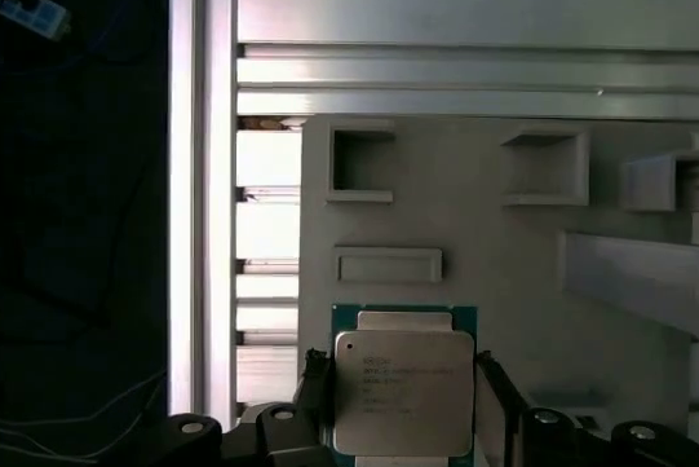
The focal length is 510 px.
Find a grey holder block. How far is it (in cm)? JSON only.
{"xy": [549, 153], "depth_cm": 27.7}
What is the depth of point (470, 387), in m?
0.153
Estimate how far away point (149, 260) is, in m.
1.093
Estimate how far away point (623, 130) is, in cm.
28.2
